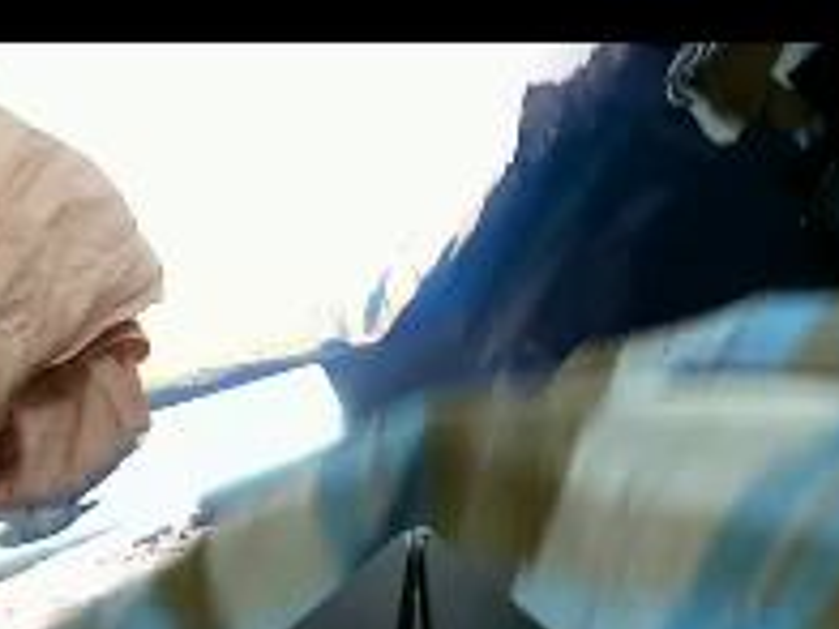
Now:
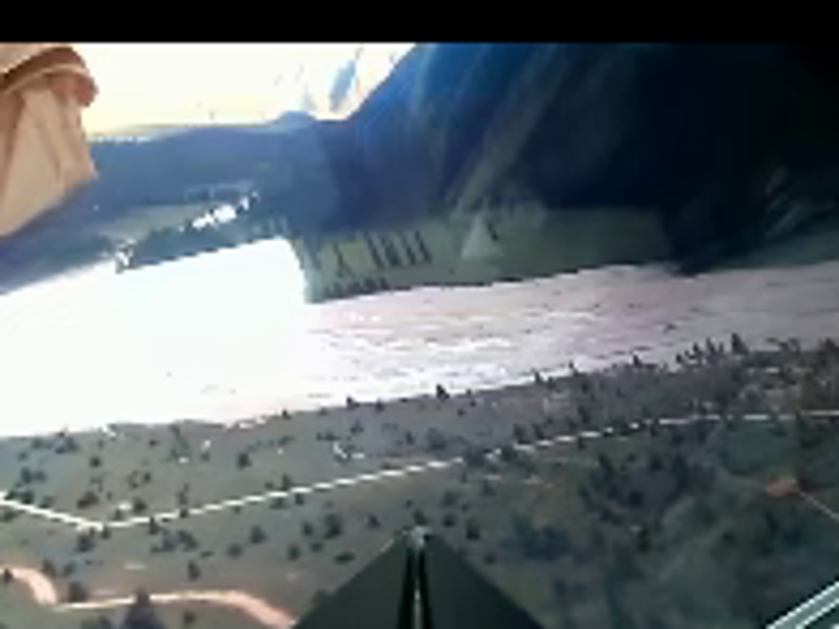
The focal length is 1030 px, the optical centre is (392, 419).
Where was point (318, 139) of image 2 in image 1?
[351, 362]
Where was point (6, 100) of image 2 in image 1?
[75, 371]
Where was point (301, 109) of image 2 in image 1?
[338, 336]
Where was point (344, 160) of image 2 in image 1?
[375, 379]
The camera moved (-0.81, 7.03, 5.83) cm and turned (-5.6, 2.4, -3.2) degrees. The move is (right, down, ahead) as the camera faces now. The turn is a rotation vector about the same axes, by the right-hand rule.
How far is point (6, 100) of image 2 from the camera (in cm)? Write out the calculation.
In image 1: (75, 371)
Lens distortion: small
Corrected for the turn = (75, 371) rotated by (5.6, -2.4, 3.2) degrees = (30, 249)
Parallax in y = 249 - 100 = 149 px
Pixels from centre = 249 - 419 = -170 px
Depth = (focal length × move down - pixels from centre × move ahead) / parallax = (1030 × 7.03 - (-170) × 5.83) / 149 = (7240.9 - (-991.1)) / 149 = 8232 / 149 = 55.2 cm
